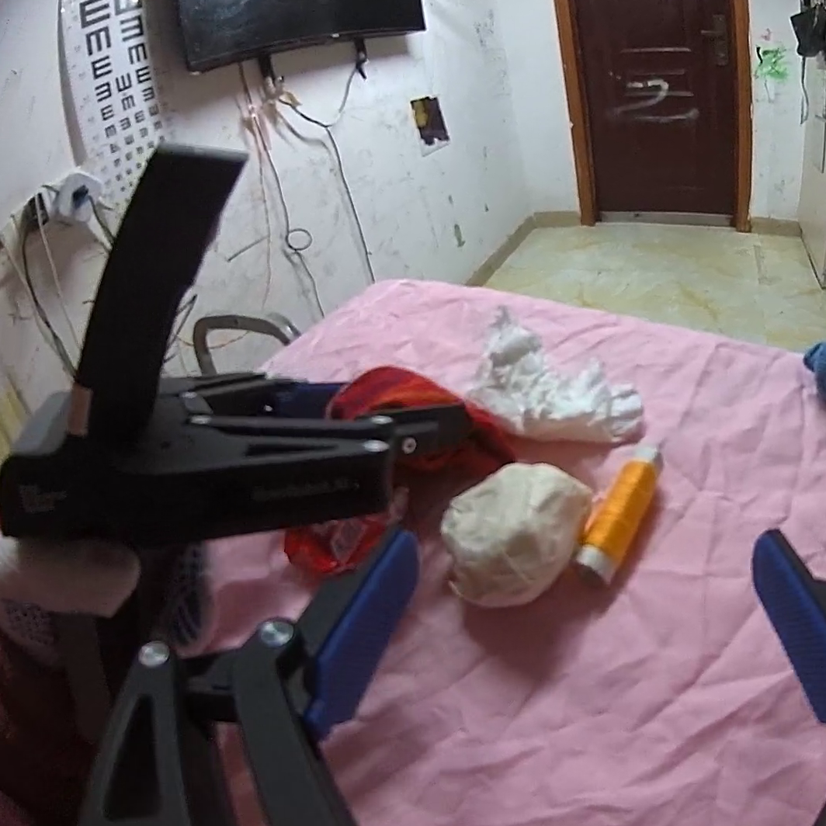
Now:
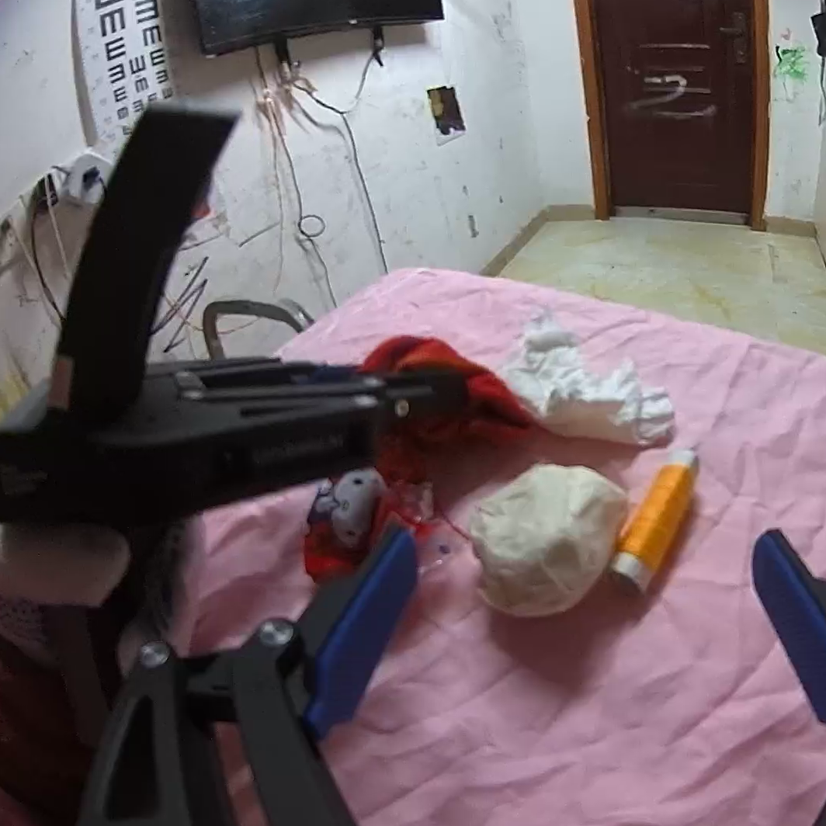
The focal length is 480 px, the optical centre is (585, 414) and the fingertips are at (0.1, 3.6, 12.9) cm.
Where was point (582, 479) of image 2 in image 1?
[543, 475]
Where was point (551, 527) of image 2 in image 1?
[512, 520]
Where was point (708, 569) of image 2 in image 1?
[671, 560]
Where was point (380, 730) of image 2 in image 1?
[361, 719]
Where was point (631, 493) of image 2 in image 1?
[599, 489]
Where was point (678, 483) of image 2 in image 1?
[640, 478]
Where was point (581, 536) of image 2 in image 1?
[540, 528]
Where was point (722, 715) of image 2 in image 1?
[685, 701]
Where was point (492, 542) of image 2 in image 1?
[460, 536]
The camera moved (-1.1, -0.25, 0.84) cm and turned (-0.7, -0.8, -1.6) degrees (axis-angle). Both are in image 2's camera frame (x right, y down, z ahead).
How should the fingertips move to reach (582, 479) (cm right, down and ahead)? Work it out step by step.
Same point in image 1: (543, 475)
Lens distortion: small
With the camera's turn undone = (543, 475) rotated by (0.7, 0.8, 1.6) degrees = (548, 468)
Shift in x = 548 - 582 = -34 px
Pixels from centre = 548 - 585 = -37 px
Depth = (focal length * move right - pixels from centre * move ahead) / shift = (480 * (-1.1) - (-37) * 0.84) / (-34) = (-528 - (-31.08)) / (-34) = -496.92 / (-34) = 14.6 cm
Right of the camera = (x - centre x) * depth / focal length = (582 - 585) * 14.6 / 480 = -0.1 cm
Down from the camera = (y - centre y) * depth / focal length = (479 - 414) * 14.6 / 480 = 2.0 cm
From the fingertips = (right, down, depth) - fingertips = (-0.1, 2.0, 14.6) - (0.1, 3.6, 12.9) = (-0.2, -1.6, 1.7) cm
Between the fingers? no
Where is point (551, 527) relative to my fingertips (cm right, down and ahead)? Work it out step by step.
Same point in image 1: (512, 520)
Lens distortion: small
With the camera's turn undone = (512, 520) rotated by (0.7, 0.8, 1.6) degrees = (516, 512)
Shift in x = 516 - 551 = -35 px
Pixels from centre = 516 - 585 = -69 px
Depth = (focal length * move right - pixels from centre * move ahead) / shift = (480 * (-1.1) - (-69) * 0.84) / (-35) = (-528 - (-57.96)) / (-35) = -470.04 / (-35) = 13.4 cm
Right of the camera ≈ -1.0 cm
Down from the camera ≈ 3.3 cm
From the fingertips = (right, down, depth) - fingertips = (-1.0, 3.3, 13.4) - (0.1, 3.6, 12.9) = (-1.1, -0.3, 0.5) cm
Between the fingers? maybe
